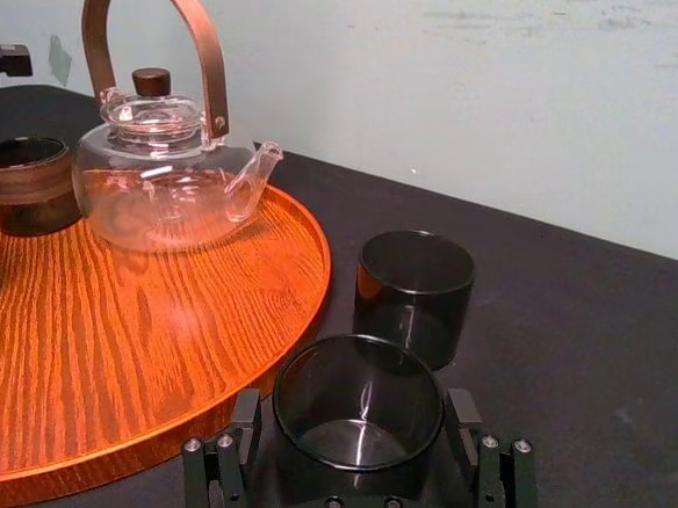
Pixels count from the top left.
Question: How much distance lies between point x=209, y=255 and the tray seen at x=138, y=362, point to point?
Answer: 4.4 in

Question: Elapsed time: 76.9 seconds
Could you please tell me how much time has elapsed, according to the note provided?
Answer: 76.9 seconds

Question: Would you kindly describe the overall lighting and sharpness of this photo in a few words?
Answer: Fairly well lit, slightly soft

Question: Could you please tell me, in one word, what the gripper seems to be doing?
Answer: Grasping

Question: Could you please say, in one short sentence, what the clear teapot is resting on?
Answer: The clear teapot is on a round orange wooden tray.

